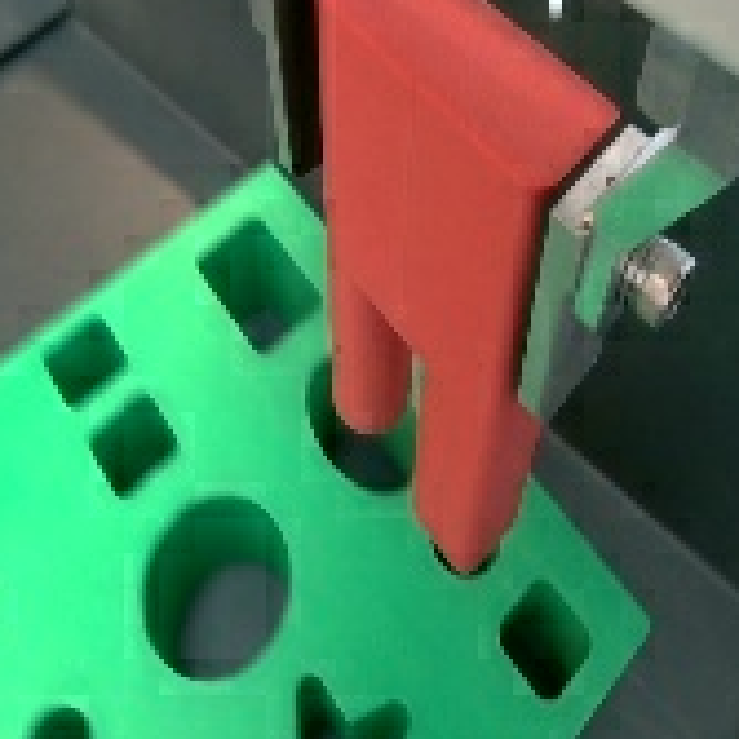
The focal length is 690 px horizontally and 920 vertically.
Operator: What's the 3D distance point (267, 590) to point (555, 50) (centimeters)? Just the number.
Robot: 20.2
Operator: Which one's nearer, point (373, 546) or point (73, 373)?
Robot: point (373, 546)
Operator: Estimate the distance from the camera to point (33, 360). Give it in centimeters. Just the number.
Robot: 28.9
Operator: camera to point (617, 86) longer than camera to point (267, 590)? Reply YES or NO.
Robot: NO.
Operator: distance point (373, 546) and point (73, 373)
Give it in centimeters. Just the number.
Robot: 14.7
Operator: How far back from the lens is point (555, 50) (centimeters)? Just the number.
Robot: 26.5
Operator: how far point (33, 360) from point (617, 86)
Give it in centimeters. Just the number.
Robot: 24.6
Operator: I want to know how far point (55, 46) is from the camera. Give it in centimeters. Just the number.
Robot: 45.1
